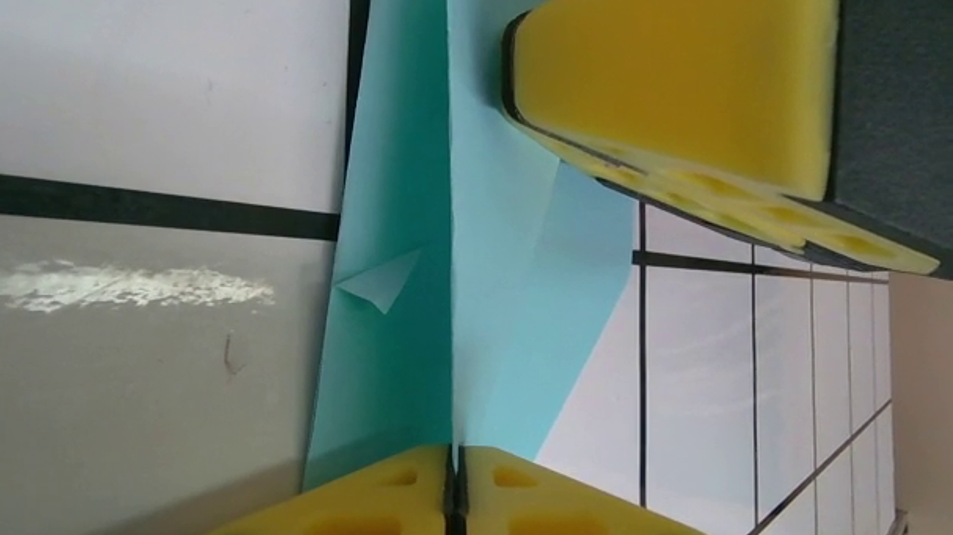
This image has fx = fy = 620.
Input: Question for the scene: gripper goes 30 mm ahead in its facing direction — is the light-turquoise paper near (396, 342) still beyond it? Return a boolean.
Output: false
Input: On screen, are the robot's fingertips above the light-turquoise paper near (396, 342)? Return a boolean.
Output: false
